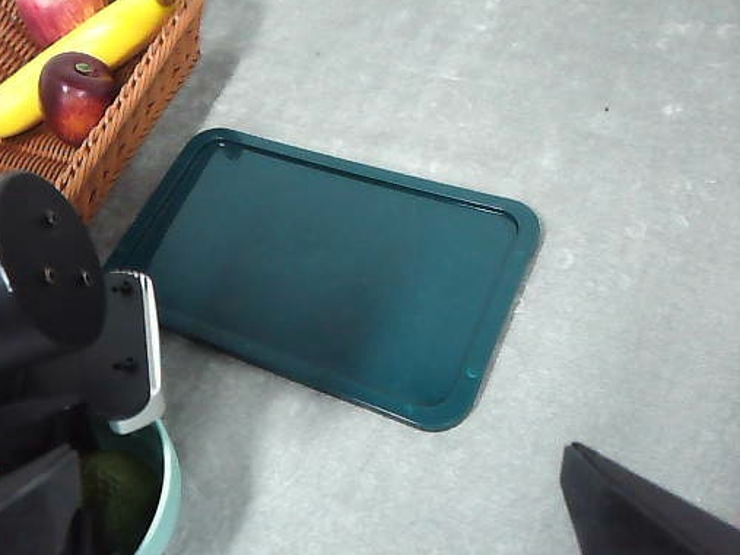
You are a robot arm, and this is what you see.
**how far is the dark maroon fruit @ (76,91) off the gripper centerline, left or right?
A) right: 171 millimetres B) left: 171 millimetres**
B

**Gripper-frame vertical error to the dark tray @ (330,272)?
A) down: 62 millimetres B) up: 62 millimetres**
A

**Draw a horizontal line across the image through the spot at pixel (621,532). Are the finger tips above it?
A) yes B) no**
A

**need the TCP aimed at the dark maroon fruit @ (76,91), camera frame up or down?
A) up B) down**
A

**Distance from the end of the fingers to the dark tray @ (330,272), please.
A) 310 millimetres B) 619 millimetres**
A

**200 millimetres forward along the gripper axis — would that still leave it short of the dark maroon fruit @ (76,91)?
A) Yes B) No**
A

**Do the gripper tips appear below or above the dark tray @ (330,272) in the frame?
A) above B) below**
B

